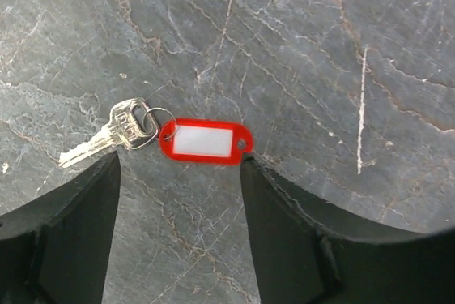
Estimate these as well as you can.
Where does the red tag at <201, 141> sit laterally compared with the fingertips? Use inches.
0.4 in right, approximately.
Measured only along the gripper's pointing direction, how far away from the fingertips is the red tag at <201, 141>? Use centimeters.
I'd say 2.4 cm.
